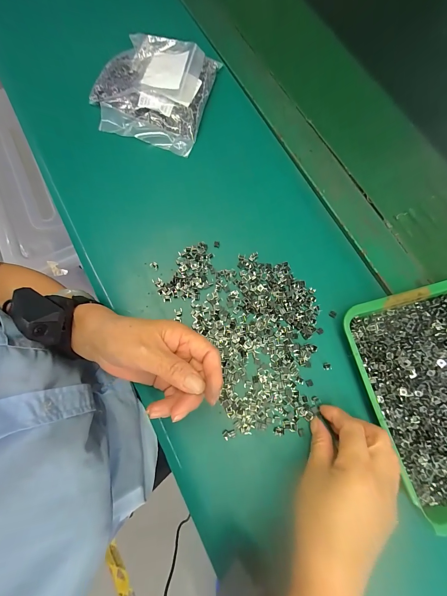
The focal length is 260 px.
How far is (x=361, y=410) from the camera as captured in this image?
278 mm

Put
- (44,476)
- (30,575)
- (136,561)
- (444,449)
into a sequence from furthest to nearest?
(136,561), (444,449), (44,476), (30,575)

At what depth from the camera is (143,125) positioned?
0.353 meters

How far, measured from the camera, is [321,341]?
11.67 inches

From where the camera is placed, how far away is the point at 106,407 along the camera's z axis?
0.380 metres

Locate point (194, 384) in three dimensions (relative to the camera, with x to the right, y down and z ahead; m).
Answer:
(-0.024, 0.072, 0.221)

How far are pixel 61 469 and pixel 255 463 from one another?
0.172 meters

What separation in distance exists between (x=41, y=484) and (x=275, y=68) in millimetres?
1153

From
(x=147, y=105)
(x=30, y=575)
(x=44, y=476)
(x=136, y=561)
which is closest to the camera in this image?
(x=30, y=575)

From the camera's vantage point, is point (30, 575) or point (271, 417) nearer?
point (30, 575)

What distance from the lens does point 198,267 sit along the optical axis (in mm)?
310

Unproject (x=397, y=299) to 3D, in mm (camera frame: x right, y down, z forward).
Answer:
(188, 1, 285)

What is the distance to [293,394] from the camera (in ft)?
0.910

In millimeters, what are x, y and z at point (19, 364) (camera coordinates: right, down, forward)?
(-178, 58, 231)

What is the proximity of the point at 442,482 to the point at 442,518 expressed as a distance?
3.0cm

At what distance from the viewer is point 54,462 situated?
0.717 feet

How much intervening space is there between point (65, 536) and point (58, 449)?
6.1 cm

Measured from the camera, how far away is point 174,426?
264 millimetres

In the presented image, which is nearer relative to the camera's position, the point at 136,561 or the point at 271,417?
the point at 271,417

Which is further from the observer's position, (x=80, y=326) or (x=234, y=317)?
(x=234, y=317)

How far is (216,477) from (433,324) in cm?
27.4

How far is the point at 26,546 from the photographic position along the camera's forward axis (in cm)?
17.7

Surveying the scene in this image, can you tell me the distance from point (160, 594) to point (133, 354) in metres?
1.056
